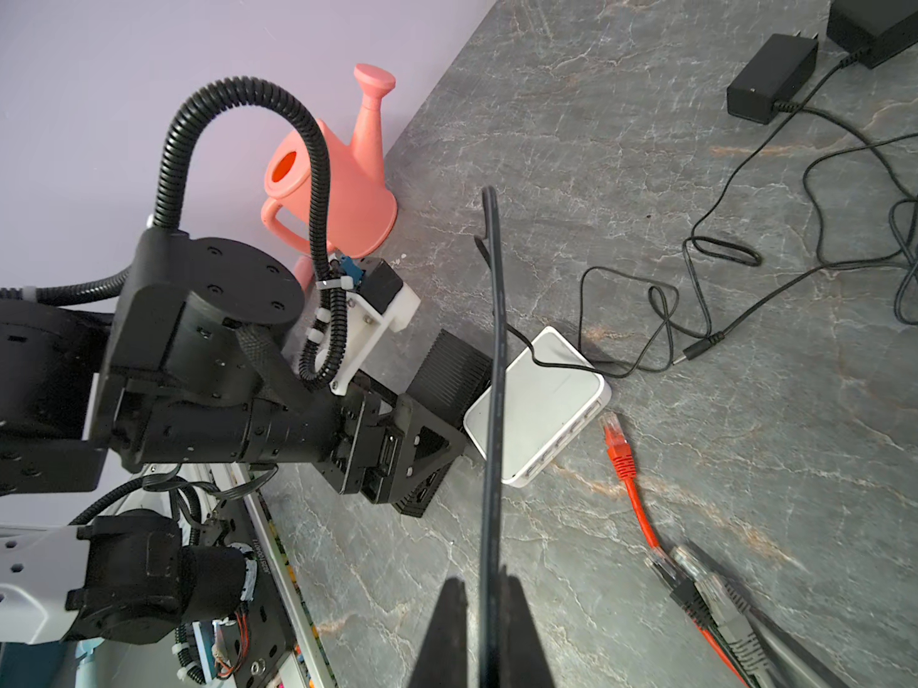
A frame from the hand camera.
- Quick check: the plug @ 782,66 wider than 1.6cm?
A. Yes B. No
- A
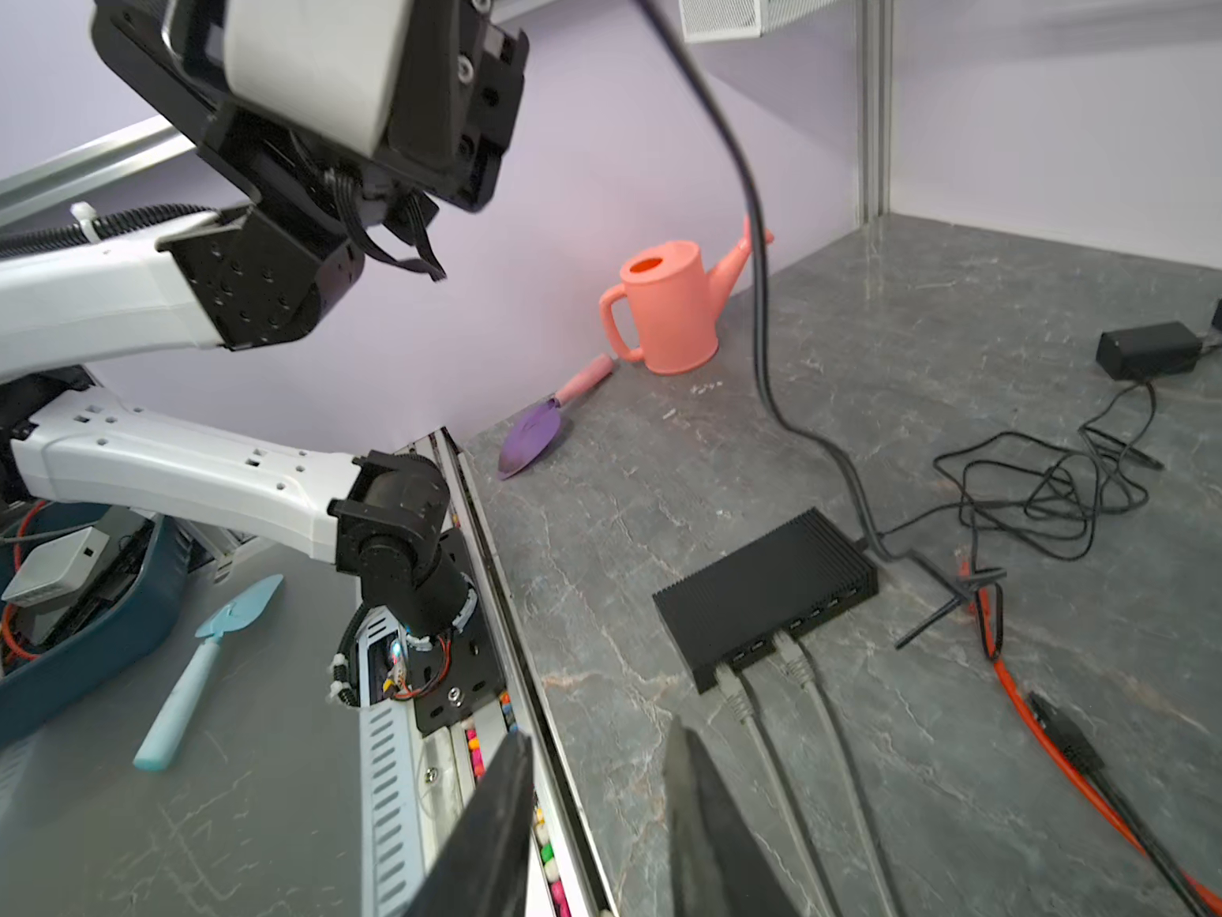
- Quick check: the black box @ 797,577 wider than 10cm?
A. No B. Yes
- A
